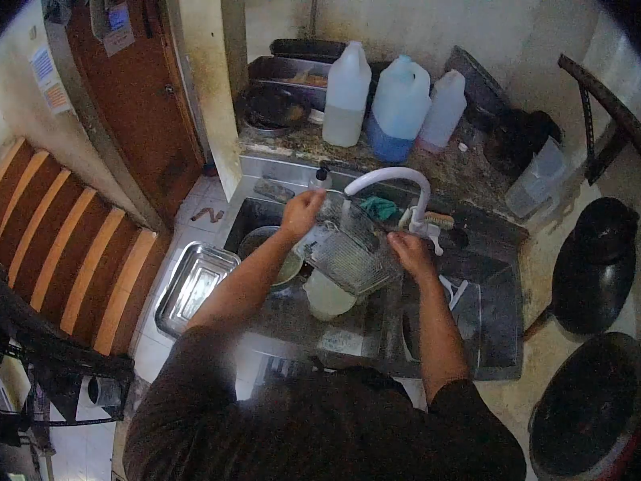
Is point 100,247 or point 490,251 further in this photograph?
point 100,247

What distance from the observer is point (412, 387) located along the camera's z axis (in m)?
0.511

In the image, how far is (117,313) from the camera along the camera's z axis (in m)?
1.112

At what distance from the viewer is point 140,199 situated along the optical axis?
1.198 meters

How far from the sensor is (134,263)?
51.43 inches

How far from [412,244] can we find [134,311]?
1749 millimetres

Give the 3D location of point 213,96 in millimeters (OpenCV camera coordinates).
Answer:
(-323, -445, 608)

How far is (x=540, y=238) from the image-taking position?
0.682 metres

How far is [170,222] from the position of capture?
5.182 ft

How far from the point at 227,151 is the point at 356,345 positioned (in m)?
0.831

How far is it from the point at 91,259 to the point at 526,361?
2.325 metres

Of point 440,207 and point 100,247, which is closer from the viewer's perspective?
point 440,207

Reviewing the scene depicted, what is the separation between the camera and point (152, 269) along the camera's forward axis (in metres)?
1.477

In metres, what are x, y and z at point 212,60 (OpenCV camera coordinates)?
(-0.290, -0.501, 0.495)

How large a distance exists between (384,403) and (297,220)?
44.8 cm

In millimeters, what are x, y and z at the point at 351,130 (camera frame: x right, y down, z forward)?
(90, -319, 658)

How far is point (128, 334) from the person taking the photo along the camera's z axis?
121.6 centimetres

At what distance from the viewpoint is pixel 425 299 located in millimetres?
462

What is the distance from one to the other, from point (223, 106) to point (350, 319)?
0.826 m

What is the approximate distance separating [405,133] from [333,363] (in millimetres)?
639
